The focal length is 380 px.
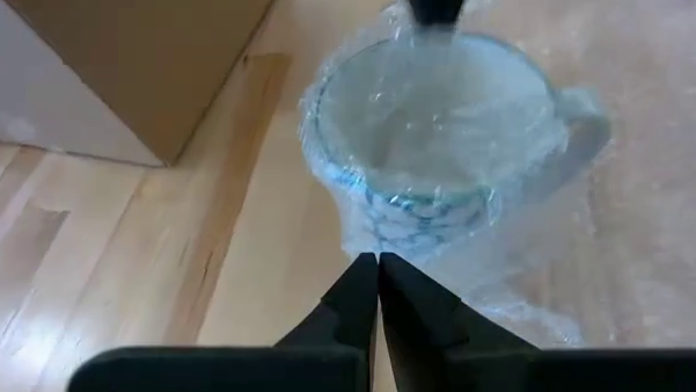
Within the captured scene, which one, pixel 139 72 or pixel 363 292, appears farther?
pixel 139 72

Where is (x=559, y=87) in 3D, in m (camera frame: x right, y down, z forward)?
(0.149, -0.076, 0.265)

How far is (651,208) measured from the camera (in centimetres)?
21.4

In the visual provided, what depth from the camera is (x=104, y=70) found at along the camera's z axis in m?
0.220

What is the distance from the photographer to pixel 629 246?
20.5cm

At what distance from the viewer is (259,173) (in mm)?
267

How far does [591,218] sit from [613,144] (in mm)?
58

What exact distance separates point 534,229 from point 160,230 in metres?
0.240

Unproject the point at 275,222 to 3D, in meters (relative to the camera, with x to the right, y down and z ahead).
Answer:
(-0.048, 0.017, 0.245)

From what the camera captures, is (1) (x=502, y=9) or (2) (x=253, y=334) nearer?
(2) (x=253, y=334)

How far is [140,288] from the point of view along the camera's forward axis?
234 millimetres

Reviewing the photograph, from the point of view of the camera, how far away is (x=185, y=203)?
263 mm

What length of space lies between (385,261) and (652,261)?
0.184 m

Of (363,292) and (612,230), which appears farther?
(612,230)

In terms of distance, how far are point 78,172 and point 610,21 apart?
43.7 cm

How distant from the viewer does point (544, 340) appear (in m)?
0.187

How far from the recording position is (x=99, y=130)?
258mm
